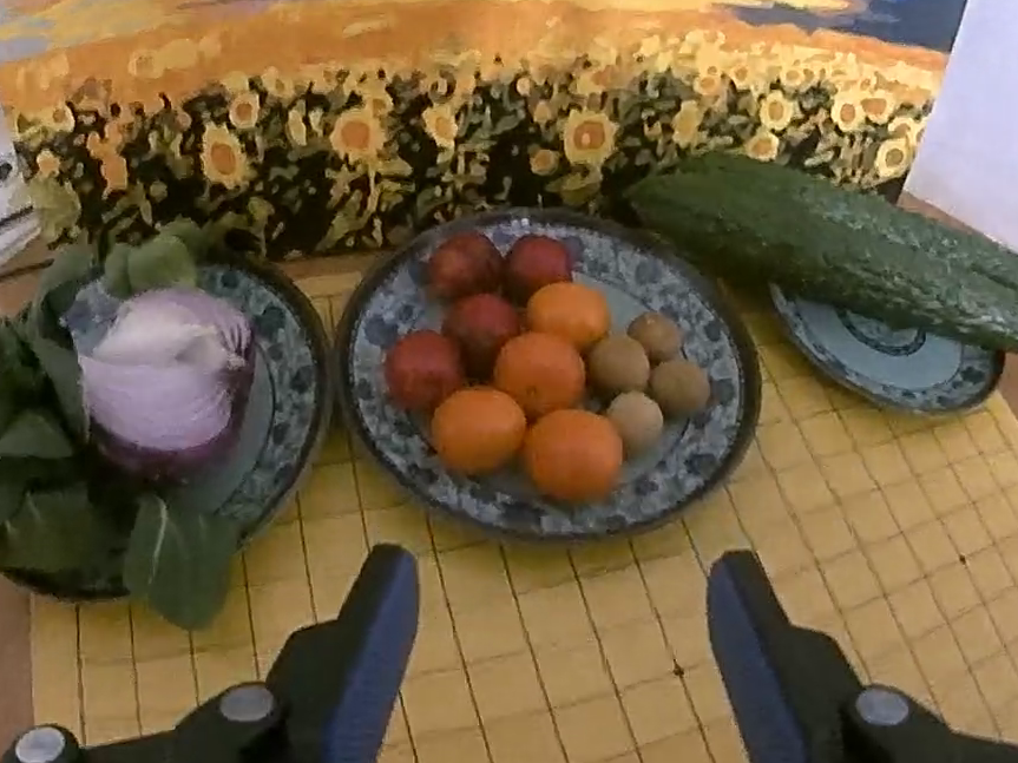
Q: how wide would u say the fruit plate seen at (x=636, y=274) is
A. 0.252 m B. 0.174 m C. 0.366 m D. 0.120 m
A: B
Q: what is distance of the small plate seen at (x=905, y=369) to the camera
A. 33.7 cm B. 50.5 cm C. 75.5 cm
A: A
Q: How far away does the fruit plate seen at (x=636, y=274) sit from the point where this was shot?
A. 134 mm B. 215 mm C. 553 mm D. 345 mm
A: D
